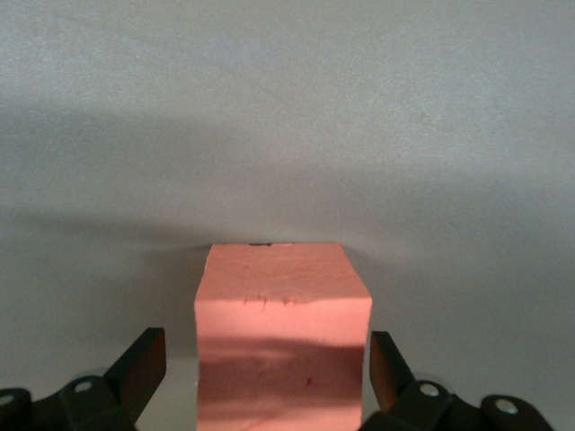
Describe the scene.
A pinkish-red block sits on a plain grey surface between two black gripper jaws. Soft shadows fall across the surface and the lower part of the block's front face.

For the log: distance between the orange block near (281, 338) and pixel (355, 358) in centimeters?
2.7 cm.

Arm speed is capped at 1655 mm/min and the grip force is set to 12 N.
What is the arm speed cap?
The arm speed is capped at 1655 mm/min.

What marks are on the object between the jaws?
Small dark red nicks

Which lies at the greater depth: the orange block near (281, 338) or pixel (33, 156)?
Pixel (33, 156).

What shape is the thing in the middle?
It is a boxy, cube-like shape with flat faces.

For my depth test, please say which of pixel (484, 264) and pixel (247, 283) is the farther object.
Pixel (484, 264).

